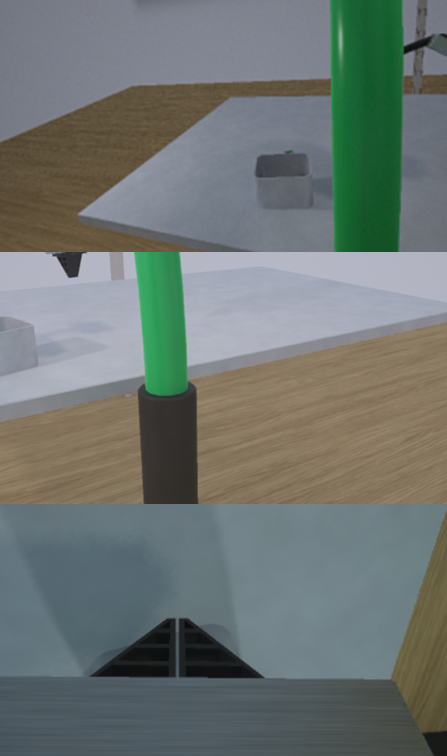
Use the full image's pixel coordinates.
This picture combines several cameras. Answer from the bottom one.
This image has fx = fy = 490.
**Question:** Is pixel <210, 516> more in the foreground than pixel <250, 627>? Write 1 for yes and 0 for no.
**Answer:** 1

**Question:** Which is farther out, pixel <405, 611> or pixel <37, 645>?
**Answer:** Pixel <405, 611>

**Question:** how far away is pixel <183, 567> from the camera in this shot
**Answer:** 33.0 centimetres

**Question:** In this picture, how far from the camera is pixel <286, 545>?
**Answer:** 33.7 centimetres

**Question:** Give an estimate of the distance between pixel <183, 567> and pixel <250, 627>.
**Answer:** 7.5 centimetres

**Question:** What distance is pixel <369, 533> from the camera at?
**Answer:** 34.6 centimetres

